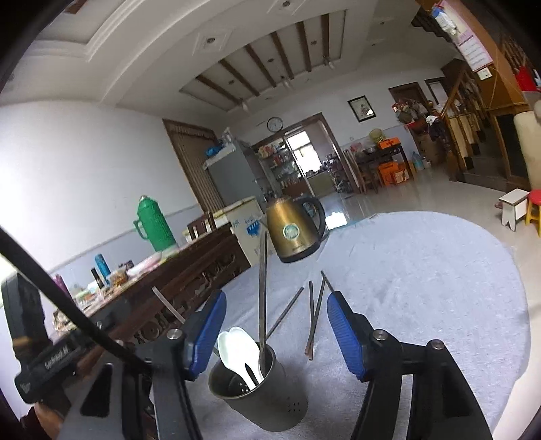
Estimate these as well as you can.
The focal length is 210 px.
Find a cloth-covered table and give the pixel. It may not be in the frame, in which case answer "null". (423, 271)
What's the z-distance of pixel (278, 171) from the camera, in centimeters? 473.5 cm
Distance from camera: which is greater, pixel (205, 84) or the brass kettle? It may not be in the frame, in which case answer "null". Pixel (205, 84)
Locate a chopstick and estimate the distance from the camera (centimeters). It may not be in the frame, in which case answer "null". (262, 291), 21.2 cm
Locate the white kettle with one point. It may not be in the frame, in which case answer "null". null
How far does the camera sit from pixel (375, 180), in centimeters? 382.0 cm
From where the camera is, is the cup at (260, 396) the more distant one compared to pixel (232, 342)? (yes/no)
It may not be in the frame, in which case answer "null". No
